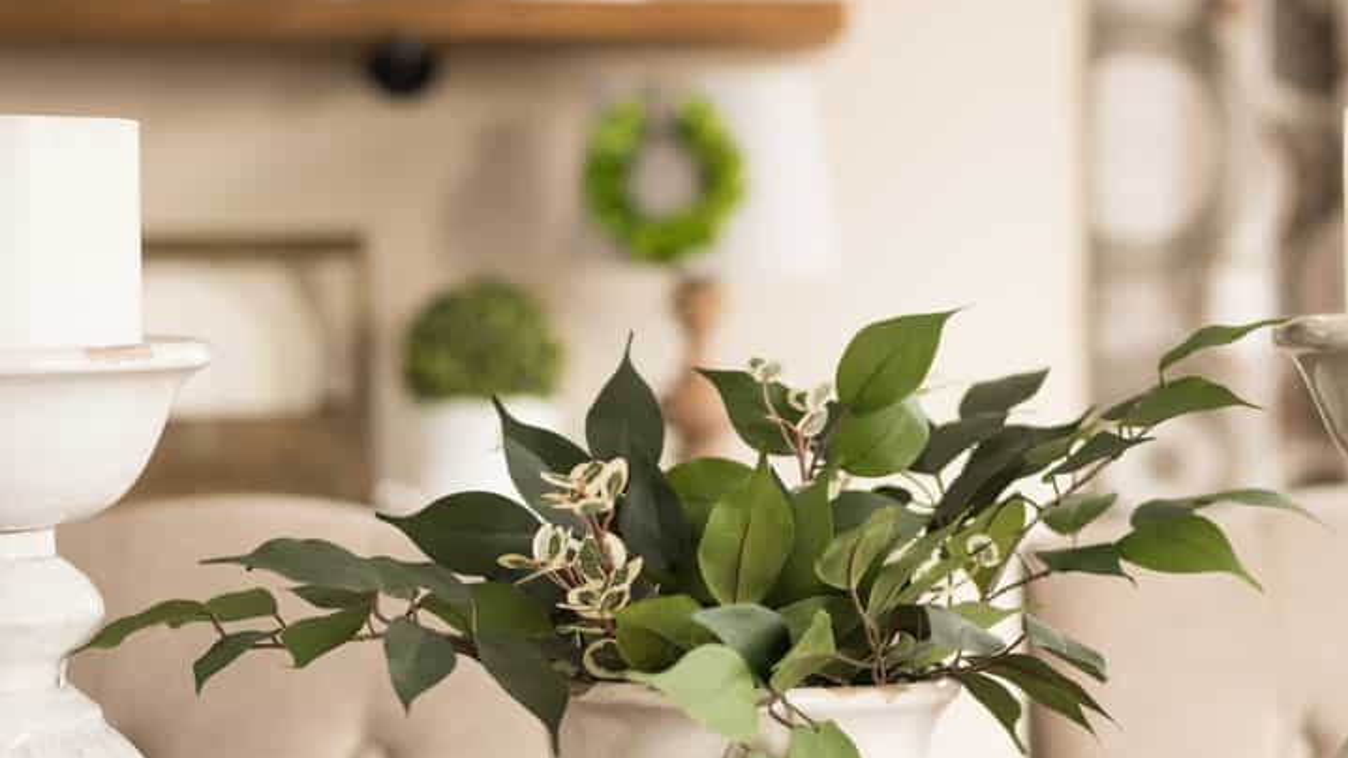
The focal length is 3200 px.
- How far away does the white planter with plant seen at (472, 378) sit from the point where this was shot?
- 265.7 cm
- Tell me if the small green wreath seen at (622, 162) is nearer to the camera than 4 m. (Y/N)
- Y
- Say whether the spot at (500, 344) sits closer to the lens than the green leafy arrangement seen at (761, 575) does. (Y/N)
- N
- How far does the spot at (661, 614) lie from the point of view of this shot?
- 122.0 cm
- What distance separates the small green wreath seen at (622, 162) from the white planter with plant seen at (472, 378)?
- 21.8 cm
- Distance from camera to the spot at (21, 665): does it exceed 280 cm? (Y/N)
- N
